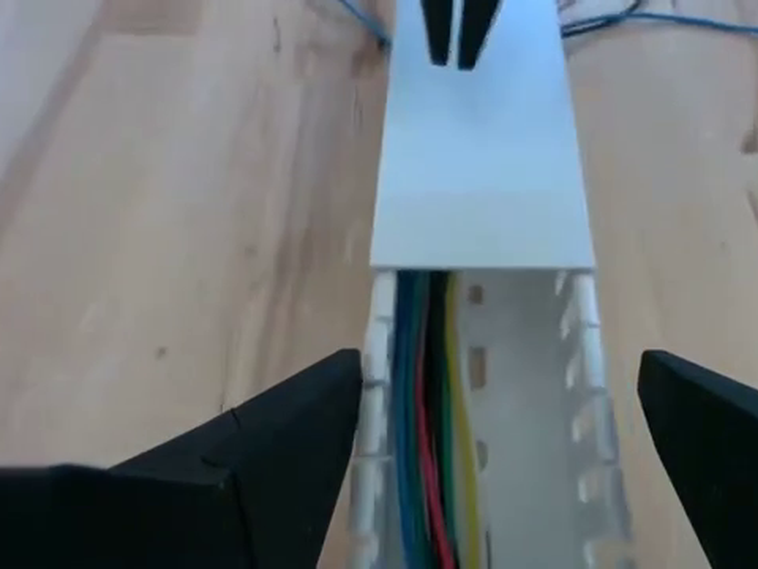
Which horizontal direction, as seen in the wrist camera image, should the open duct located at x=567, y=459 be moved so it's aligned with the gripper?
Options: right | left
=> left
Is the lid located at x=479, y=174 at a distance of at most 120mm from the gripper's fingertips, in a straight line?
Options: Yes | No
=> Yes
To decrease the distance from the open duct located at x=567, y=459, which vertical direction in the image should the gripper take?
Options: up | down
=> down
